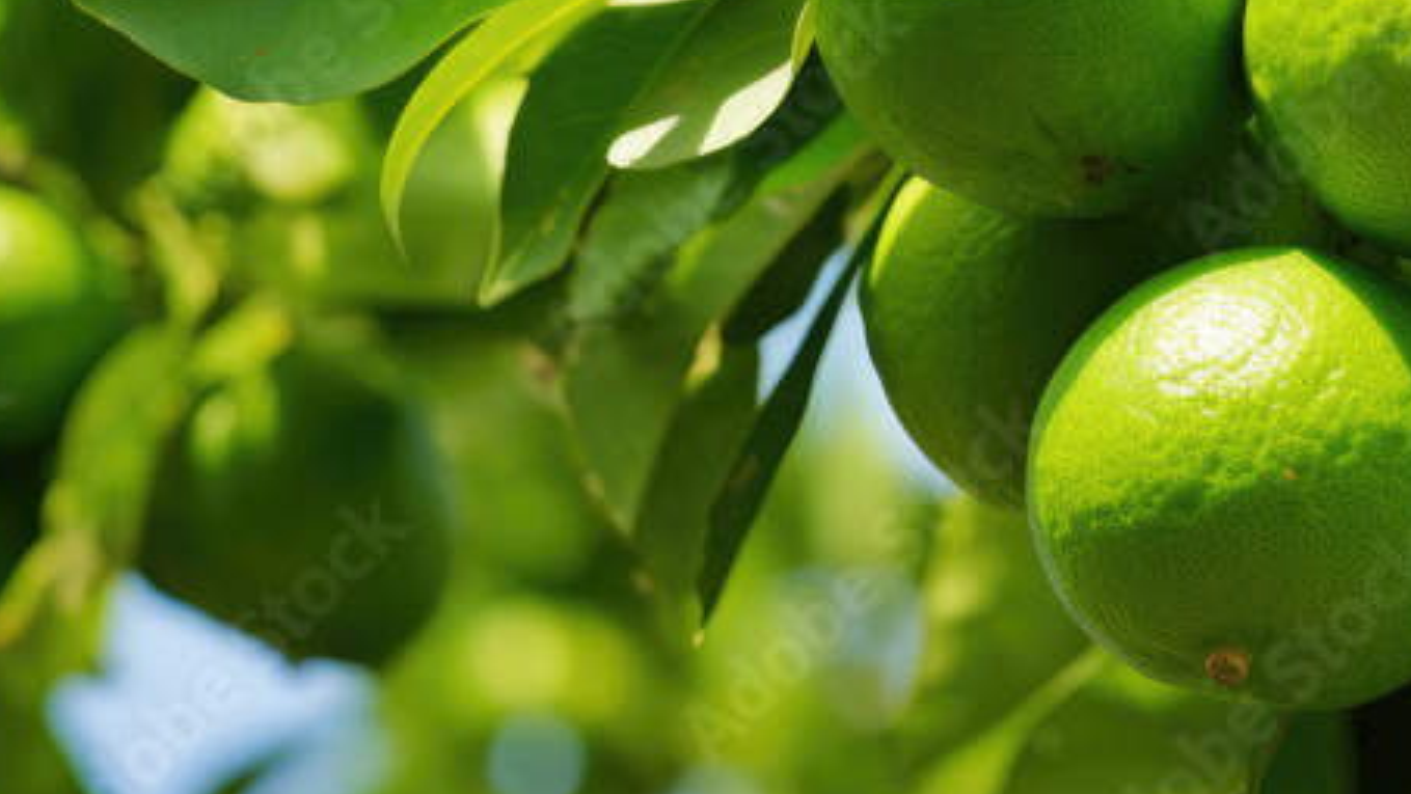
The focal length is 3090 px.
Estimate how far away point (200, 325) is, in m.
0.58
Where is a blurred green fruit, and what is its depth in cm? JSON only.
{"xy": [306, 509], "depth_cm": 55.0}
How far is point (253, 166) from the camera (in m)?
0.57
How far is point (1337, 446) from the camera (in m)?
0.32
